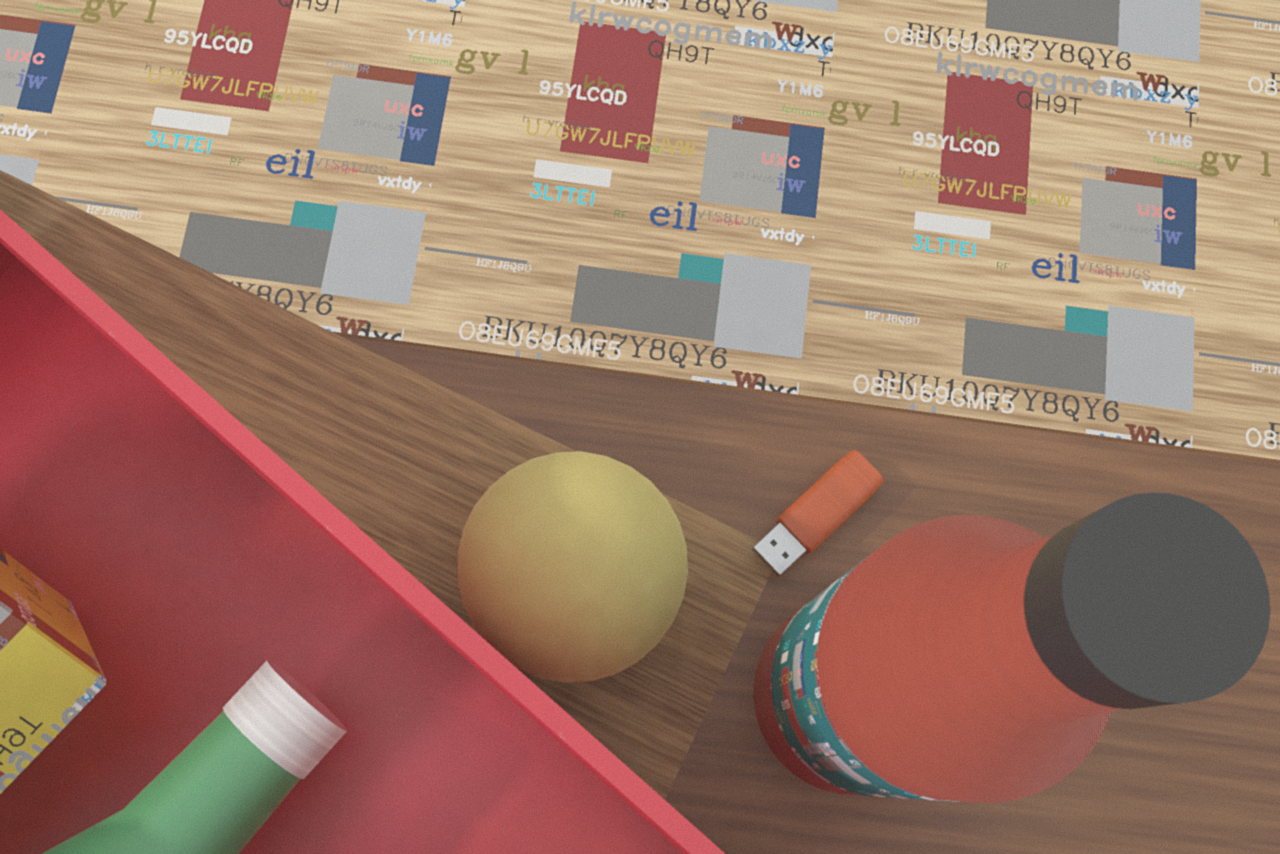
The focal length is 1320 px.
**Question:** Taking the bottle at (1007,648) as the closer one, how much farther is the ball at (572,566)? Tell me briefly.
**Answer:** Roughly 13.6 centimeters farther from the camera.

**Question:** Between the point at (989,746) and the point at (154,620), what's closest to the camera? Tell me briefly.
**Answer:** The point at (989,746).

**Question:** Tell me the distance between the camera and the plug at (819,512). Tell me briefly.
**Answer:** That's 41.5 centimeters.

**Question:** Distance from the ball at (572,566) to the point at (989,746)? Tell me briefly.
**Answer:** About 13.5 centimeters apart.

**Question:** how far apart the bottle at (1007,648) and the plug at (819,512)
Tell me briefly.
**Answer:** Best guess: 20.2 centimeters.

